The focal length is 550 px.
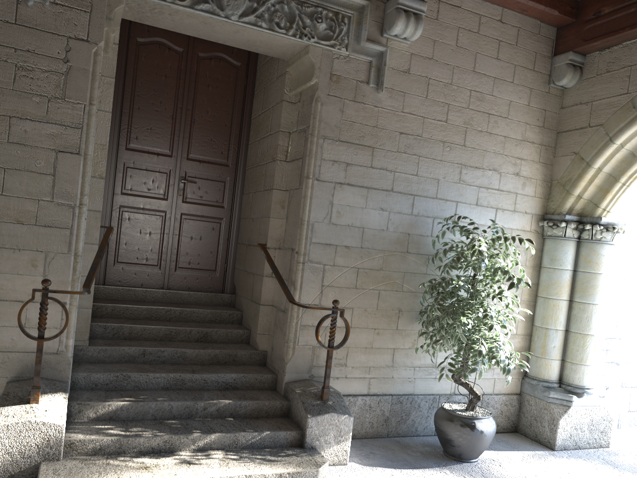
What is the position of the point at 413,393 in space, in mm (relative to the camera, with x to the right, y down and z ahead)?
(688, 925, 3973)

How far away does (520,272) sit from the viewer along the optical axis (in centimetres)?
368

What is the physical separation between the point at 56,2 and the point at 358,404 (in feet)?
9.79

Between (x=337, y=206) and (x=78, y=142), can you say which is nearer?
(x=78, y=142)

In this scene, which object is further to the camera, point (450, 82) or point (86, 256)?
point (450, 82)

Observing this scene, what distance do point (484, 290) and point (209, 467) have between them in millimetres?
1909

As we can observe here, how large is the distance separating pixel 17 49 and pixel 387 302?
2.64 m

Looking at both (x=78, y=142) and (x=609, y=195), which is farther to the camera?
(x=609, y=195)

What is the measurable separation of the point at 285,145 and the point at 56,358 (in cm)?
199

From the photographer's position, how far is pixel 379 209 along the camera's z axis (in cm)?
374

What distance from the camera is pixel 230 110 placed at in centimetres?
448

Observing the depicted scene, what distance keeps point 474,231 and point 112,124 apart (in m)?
2.80

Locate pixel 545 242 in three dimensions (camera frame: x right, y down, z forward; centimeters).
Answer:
(177, -17, 428)

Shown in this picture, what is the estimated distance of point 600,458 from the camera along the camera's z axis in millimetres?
3983

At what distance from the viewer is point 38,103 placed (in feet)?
9.46

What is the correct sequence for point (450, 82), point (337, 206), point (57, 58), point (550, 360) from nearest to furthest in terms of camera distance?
1. point (57, 58)
2. point (337, 206)
3. point (450, 82)
4. point (550, 360)

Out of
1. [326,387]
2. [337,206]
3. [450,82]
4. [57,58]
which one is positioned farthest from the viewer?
[450,82]

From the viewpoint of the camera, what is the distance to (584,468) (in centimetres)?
373

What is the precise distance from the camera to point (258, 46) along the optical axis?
3.60 metres

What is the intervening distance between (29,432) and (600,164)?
398 centimetres

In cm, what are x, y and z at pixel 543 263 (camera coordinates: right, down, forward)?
(175, -1, 428)

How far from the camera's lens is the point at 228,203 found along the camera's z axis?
4.53 m

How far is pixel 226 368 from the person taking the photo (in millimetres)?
3684
